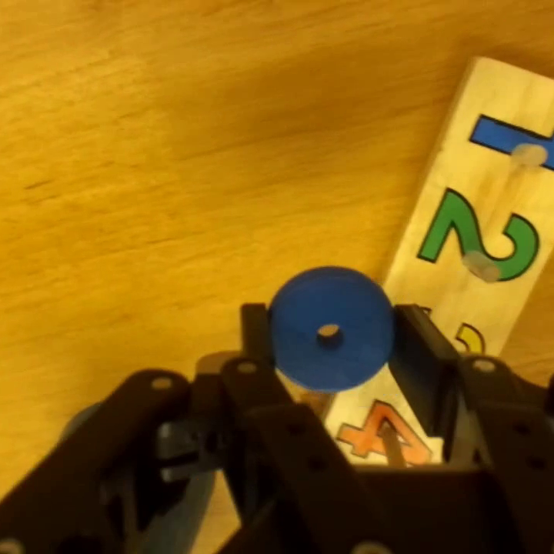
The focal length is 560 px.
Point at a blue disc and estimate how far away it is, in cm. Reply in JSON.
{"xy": [329, 306], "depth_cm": 16.4}
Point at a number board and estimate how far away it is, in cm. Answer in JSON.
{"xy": [528, 129], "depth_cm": 20.7}
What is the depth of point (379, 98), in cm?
21.5
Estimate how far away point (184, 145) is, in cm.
22.7
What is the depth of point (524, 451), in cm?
9.2
